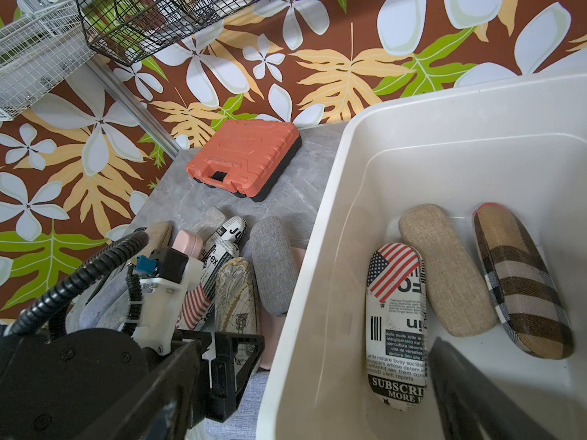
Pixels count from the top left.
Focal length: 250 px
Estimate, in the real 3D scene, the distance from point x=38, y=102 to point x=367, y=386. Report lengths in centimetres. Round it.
Roughly 89 centimetres.
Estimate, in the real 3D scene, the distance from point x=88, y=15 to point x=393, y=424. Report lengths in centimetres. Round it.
Roughly 89 centimetres.
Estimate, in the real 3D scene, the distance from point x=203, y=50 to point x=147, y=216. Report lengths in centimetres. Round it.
Roughly 43 centimetres.
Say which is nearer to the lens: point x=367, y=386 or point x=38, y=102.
Point x=367, y=386 is closer to the camera.
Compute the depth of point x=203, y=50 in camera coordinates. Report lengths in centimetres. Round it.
Approximately 59 centimetres.
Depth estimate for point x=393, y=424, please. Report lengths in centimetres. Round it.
25 centimetres or so.
